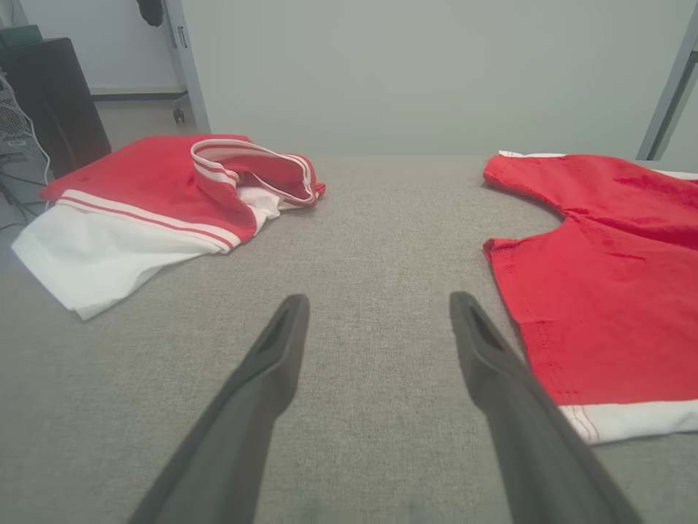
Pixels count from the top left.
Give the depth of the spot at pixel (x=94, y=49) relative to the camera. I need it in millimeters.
I'd say 2188 millimeters.
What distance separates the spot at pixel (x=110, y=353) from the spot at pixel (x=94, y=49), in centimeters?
About 274.2 centimeters apart.
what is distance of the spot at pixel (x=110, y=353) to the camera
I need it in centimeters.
The depth is 23.1 centimeters.
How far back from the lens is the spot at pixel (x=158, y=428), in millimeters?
That's 195 millimeters.
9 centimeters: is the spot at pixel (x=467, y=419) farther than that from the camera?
Yes
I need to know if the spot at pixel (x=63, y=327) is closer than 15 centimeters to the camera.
No
